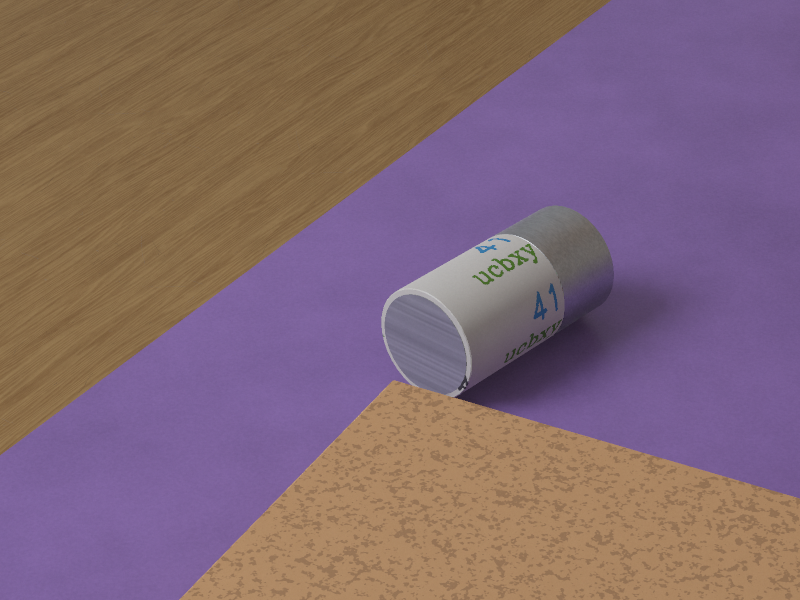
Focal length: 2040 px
(1) In three-dimensional space, how far apart are point (191,384) and point (240,127) (millimeters)?
Solution: Around 1685 mm, point to point.
(2) Is point (240,127) located more distant from the camera compared to point (191,384)? Yes or no?
Solution: yes
(3) what is distance of the battery at (497,300) to the camera
Answer in millimeters.
Solution: Roughly 435 mm from the viewpoint.
(4) Next, the distance between the battery at (497,300) and point (642,503). Answer in millimeters.
Solution: Somewhere around 77 mm.
(5) how far away is point (642,503) from the camera in this shot
Answer in millimeters.
Solution: Point (642,503) sits about 371 mm away.
(6) Length of the straight line joining point (709,447) and point (223,335) (millimeters)?
Solution: About 114 mm.
(7) How far does point (586,103) lie from the point of view of this shot (millimeters)?
Solution: Approximately 568 mm.
(8) Give me the depth of point (610,498). Answer in millimeters.
Solution: 373 mm from the camera.
